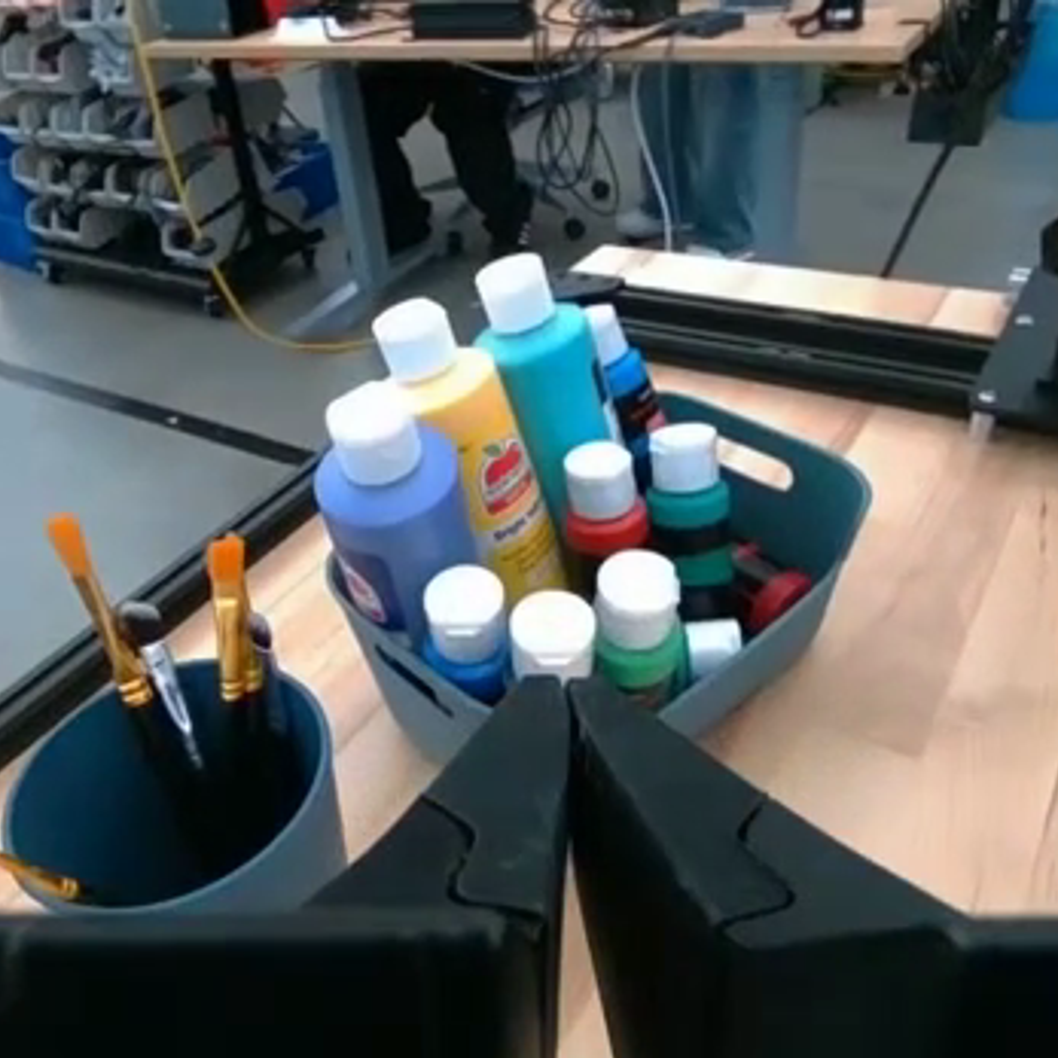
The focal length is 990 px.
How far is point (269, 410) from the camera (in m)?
2.46
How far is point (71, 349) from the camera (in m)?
2.89
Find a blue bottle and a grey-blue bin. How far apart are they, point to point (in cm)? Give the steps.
Blue bottle: pixel (385, 477), depth ~ 32.6 cm
Grey-blue bin: pixel (797, 519), depth ~ 43.1 cm
Difference across the image ~ 17.0 cm
Depth difference = 43.1 - 32.6 = 10.5 cm
Total distance = sqrt(difference across the image**2 + depth difference**2) = sqrt(17.0**2 + 10.5**2) = 20.0 cm
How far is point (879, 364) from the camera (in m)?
0.61
